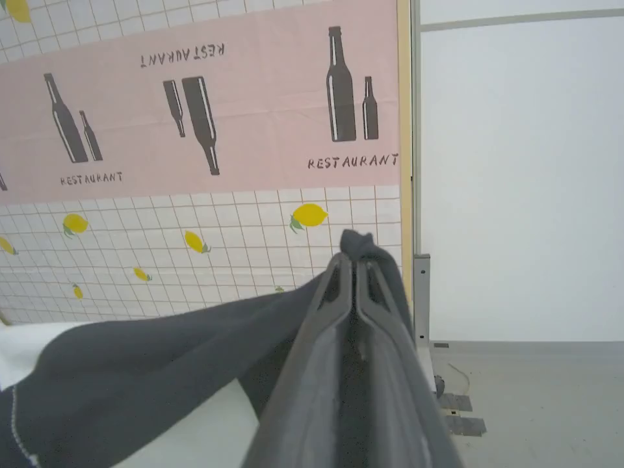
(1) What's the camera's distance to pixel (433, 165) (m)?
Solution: approximately 0.734 metres
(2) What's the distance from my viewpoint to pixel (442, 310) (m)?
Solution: approximately 0.885 metres
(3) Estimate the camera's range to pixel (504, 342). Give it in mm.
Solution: approximately 879 millimetres
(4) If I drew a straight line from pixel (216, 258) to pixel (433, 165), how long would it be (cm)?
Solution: approximately 55.3 centimetres
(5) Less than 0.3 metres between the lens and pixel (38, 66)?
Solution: no
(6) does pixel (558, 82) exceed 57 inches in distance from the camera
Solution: no
